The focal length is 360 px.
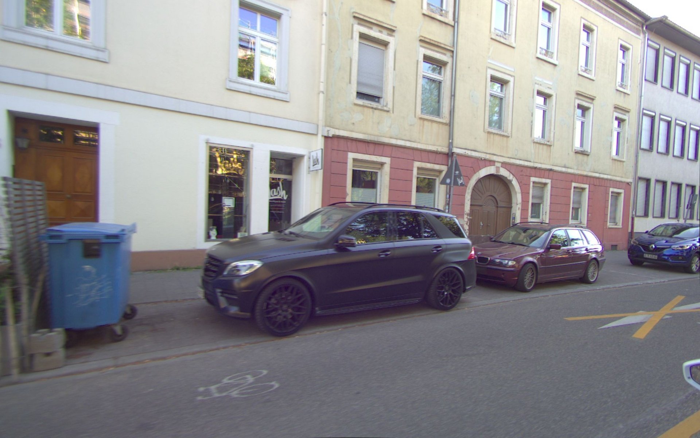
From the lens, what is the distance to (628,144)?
1873 centimetres

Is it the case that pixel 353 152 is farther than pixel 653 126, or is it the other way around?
pixel 653 126

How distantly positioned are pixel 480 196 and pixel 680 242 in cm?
647

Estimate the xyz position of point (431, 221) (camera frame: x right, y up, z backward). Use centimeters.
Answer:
(135, 0, -609)

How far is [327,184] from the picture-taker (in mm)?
10240

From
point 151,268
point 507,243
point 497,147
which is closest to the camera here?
point 151,268

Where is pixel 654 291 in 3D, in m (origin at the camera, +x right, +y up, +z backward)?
(6.94, -1.53, -8.24)

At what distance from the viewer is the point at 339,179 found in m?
10.4

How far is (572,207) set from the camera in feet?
56.4

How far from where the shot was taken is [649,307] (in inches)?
260

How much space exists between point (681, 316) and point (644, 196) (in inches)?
695

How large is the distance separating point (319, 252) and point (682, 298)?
7895 millimetres

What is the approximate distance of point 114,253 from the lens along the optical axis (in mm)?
4063

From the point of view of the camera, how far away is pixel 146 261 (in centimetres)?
776

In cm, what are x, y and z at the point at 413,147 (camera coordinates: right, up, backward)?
(199, 232, -1168)

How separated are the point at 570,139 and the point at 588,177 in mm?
2195

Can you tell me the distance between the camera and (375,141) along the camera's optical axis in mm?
10925

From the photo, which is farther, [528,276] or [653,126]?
[653,126]

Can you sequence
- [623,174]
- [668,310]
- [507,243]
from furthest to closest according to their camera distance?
[623,174], [507,243], [668,310]

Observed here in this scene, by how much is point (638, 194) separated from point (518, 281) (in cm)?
1743

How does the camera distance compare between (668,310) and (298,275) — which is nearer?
(298,275)

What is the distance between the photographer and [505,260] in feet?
25.3

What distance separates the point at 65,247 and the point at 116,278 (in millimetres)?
633
